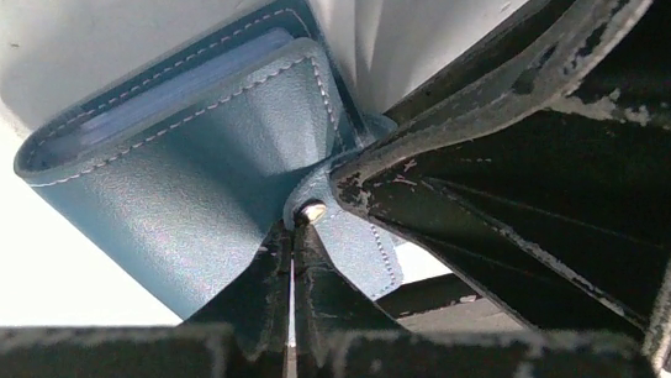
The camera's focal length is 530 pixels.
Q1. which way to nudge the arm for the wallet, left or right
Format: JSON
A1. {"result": "left"}

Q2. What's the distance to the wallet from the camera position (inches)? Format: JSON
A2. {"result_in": 4.9}

